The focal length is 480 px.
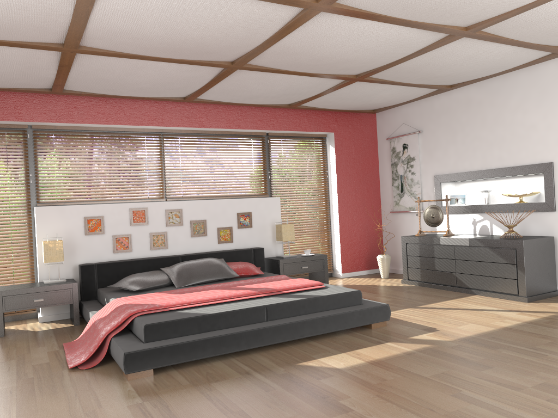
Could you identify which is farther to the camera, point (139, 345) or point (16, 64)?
point (16, 64)

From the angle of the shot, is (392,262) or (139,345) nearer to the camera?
(139,345)

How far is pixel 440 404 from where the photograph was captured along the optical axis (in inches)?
96.8

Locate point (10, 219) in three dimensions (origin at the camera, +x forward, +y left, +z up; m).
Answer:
(5.14, 2.86, -0.11)

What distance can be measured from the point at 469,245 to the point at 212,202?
9.88 ft

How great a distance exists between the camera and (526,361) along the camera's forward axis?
119 inches

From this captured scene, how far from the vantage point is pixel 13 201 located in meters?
5.21

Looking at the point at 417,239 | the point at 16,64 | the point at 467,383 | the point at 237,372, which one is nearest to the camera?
the point at 467,383

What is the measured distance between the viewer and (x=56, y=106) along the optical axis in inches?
206

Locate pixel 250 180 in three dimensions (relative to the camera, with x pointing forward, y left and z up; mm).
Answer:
(6525, 379, 386)

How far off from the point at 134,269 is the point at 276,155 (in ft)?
8.29

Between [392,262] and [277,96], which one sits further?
[392,262]

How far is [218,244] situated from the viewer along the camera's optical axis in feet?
19.6

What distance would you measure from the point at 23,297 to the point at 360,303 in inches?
123

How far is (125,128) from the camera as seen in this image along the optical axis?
18.7ft

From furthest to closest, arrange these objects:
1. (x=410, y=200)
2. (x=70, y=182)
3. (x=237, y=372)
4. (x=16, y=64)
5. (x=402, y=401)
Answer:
(x=410, y=200), (x=70, y=182), (x=16, y=64), (x=237, y=372), (x=402, y=401)

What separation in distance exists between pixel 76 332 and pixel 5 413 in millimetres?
1881

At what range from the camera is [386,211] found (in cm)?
726

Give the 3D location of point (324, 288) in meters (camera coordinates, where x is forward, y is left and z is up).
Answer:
(4.29, -0.40, -0.71)

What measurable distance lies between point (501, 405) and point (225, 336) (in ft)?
5.80

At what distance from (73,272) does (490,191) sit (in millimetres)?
4874

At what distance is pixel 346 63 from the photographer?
14.4 ft

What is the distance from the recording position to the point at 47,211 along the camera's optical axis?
199 inches
